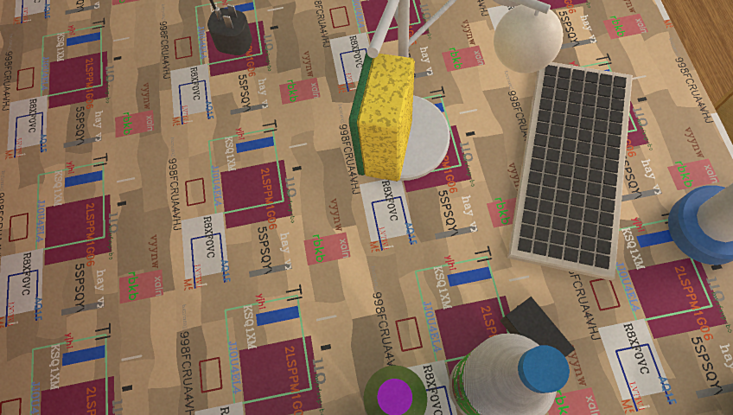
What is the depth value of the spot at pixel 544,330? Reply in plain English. About 24.3 inches.
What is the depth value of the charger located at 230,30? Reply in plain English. About 19.7 inches.
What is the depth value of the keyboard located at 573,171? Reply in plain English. About 28.0 inches.
